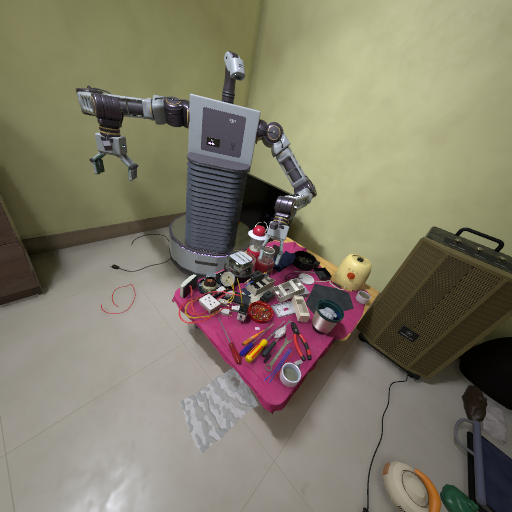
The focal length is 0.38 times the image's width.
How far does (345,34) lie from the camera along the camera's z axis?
4.201ft

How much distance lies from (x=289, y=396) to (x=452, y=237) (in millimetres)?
1077

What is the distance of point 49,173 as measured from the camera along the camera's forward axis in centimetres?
120.4

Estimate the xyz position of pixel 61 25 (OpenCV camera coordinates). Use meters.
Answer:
(-0.885, -1.048, 0.980)

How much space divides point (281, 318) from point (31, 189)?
4.951 ft

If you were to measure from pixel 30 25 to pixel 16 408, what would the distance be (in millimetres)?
1534

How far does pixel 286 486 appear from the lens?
2.389ft

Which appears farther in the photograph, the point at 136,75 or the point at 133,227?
the point at 133,227

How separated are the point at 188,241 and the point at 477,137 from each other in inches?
62.39

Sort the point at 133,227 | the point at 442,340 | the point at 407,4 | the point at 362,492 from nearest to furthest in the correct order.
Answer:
the point at 362,492, the point at 442,340, the point at 407,4, the point at 133,227

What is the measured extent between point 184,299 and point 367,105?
1524mm

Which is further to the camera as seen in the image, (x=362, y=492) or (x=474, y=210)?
(x=474, y=210)

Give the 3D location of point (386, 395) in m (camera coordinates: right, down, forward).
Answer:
(0.644, 0.688, 1.063)

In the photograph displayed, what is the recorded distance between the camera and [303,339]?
2.795 feet

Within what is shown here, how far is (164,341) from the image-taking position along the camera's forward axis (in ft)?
3.460

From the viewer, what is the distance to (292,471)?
2.501ft

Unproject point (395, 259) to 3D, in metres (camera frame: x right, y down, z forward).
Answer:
(0.938, 0.024, 1.450)

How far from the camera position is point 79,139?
1220mm

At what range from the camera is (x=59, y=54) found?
1018mm

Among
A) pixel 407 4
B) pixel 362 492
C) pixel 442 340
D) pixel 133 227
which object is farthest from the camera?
pixel 133 227

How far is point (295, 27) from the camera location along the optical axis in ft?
4.757

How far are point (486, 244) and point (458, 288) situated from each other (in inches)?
18.90

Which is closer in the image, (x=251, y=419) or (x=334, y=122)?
(x=251, y=419)
